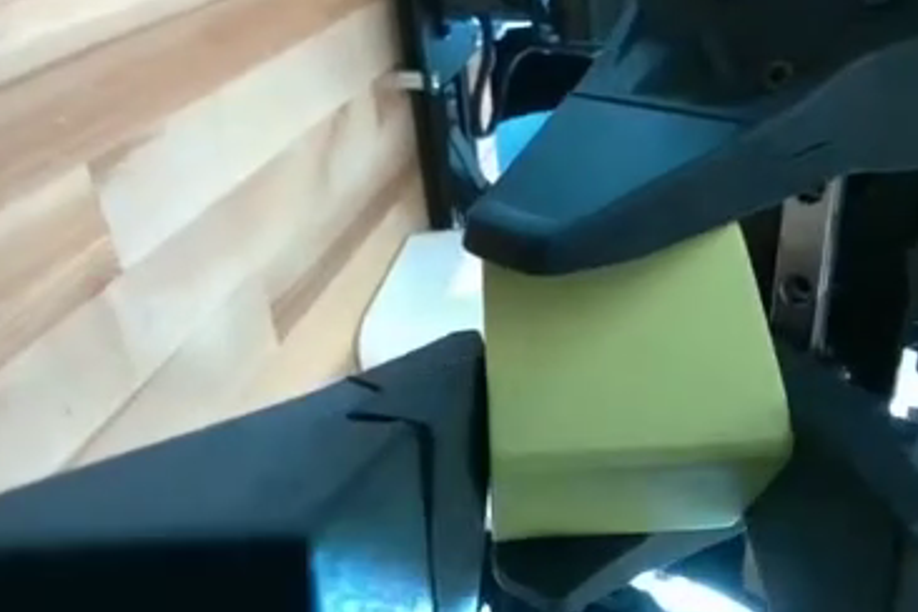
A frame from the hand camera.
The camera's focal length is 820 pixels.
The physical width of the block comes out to 3.1 cm.
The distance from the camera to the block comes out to 8.9 cm.
